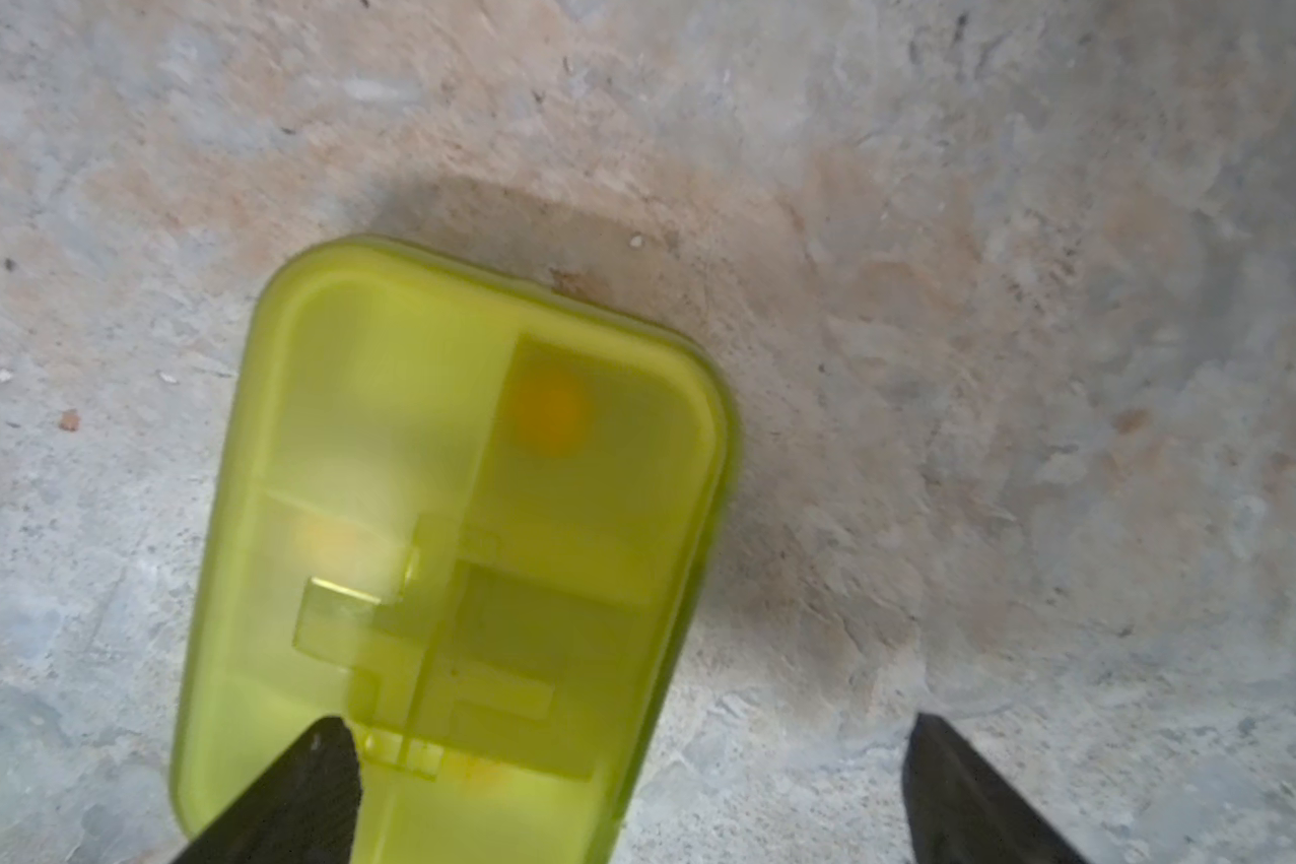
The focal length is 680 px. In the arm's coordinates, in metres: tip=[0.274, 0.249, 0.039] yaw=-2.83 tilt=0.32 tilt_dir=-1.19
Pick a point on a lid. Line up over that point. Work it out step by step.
Lid: pixel (476, 457)
Spot straight below the gripper: (624, 707)
Offset right in the image ≈ -0.022 m
Offset up in the image ≈ 0.036 m
Image right, in the arm's axes = (cos(yaw), sin(yaw)) = (cos(-2.83), sin(-2.83)) = (-0.952, -0.307)
Image up, in the arm's axes = (-sin(yaw), cos(yaw)) = (0.307, -0.952)
Move = offset right * image right + offset up * image up = -0.022 * (-0.952, -0.307) + 0.036 * (0.307, -0.952) = (0.032, -0.028) m
Goal = tip + move = (0.274, 0.249) + (0.032, -0.028) = (0.306, 0.221) m
Length of the move = sqrt(0.032^2 + (-0.028)^2) = 0.043 m
Already lined up (within 0.02 m)? 0.043 >= 0.02, so no
